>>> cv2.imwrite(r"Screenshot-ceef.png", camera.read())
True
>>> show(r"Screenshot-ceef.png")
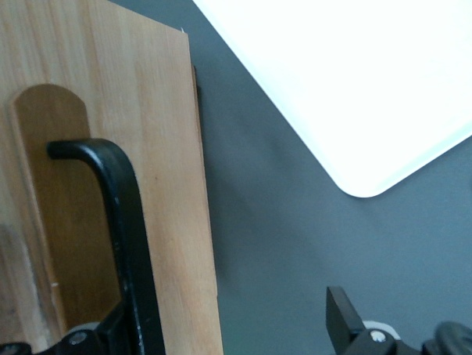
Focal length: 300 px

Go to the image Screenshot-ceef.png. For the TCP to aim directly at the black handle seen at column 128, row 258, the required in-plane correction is 1.5 in to the left and 1.3 in up.
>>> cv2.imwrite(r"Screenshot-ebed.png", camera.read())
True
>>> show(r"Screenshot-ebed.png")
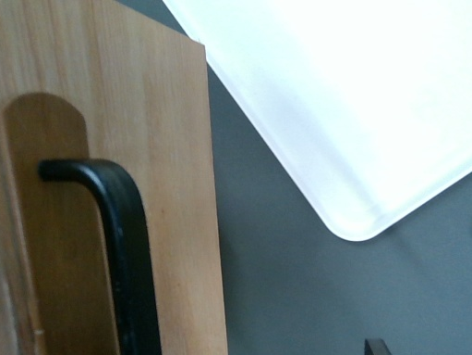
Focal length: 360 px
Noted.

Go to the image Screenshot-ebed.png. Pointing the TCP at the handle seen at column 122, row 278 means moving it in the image up.
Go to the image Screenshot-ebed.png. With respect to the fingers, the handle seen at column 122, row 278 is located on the left.
